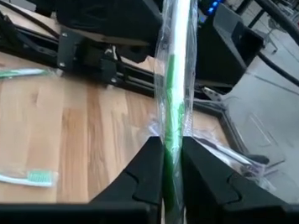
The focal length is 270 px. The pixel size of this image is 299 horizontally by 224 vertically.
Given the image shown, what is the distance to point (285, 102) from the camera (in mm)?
3838

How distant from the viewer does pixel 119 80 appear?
581 millimetres

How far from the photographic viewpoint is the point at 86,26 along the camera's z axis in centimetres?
15.5

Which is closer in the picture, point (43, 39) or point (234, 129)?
point (43, 39)

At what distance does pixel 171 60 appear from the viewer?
0.352 feet

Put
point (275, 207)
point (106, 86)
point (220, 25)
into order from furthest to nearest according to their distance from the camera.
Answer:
1. point (106, 86)
2. point (220, 25)
3. point (275, 207)

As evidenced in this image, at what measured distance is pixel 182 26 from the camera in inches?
4.39

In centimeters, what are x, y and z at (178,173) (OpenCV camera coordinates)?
(1.0, 2.1, 9.3)

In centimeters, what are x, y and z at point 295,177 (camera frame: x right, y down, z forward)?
(137.0, 61.5, 260.2)

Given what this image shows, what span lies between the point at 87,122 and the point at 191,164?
0.412 m

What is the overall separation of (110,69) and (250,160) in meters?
0.322

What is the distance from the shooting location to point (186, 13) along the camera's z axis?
0.375 feet

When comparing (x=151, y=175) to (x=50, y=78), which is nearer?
(x=151, y=175)

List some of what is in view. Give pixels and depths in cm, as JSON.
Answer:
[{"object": "green toothbrush", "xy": [174, 75], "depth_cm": 10.5}]

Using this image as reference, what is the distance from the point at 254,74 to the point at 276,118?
926 millimetres

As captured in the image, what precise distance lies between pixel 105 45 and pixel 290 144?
3.043 metres

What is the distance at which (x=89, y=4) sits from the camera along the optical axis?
0.155 meters

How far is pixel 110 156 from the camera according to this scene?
45.0 cm
